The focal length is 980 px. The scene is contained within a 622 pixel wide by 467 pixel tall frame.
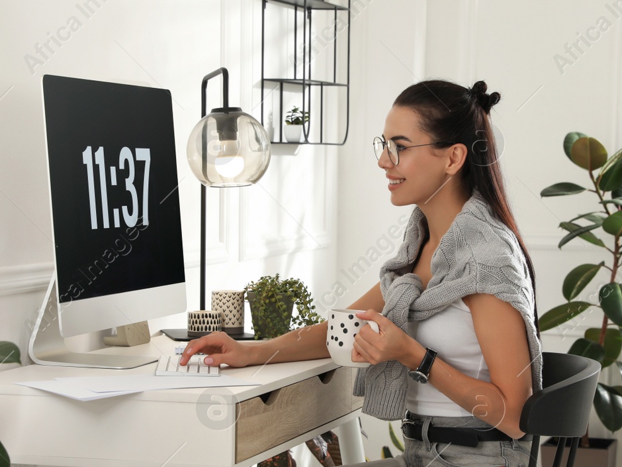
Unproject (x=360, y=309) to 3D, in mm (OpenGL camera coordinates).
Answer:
(103, -156, -2012)

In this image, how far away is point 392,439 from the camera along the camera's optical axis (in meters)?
3.36

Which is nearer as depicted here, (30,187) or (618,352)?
(30,187)

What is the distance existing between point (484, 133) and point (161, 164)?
2.24ft

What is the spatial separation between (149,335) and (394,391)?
66 cm

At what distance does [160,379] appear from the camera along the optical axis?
1.64m

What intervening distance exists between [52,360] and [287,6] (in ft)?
5.73

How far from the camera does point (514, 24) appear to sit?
3.62 metres

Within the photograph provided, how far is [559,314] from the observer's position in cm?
323

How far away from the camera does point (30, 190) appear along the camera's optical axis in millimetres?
1949

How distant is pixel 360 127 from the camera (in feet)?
12.2

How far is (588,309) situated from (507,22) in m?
1.09

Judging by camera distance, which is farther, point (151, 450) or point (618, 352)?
point (618, 352)

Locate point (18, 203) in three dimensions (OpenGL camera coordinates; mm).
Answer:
(-561, 56, -1912)

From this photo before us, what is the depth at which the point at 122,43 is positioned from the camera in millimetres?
2247

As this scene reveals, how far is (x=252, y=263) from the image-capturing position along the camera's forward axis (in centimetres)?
293

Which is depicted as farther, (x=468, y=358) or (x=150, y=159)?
(x=150, y=159)

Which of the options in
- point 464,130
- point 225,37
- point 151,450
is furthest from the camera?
point 225,37

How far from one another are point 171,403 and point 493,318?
55cm

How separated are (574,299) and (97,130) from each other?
2131mm

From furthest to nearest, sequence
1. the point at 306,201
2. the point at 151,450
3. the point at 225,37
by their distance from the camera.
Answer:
1. the point at 306,201
2. the point at 225,37
3. the point at 151,450

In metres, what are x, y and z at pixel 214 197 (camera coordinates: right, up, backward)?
(-0.26, 0.10, -2.67)

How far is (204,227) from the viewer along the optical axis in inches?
89.0
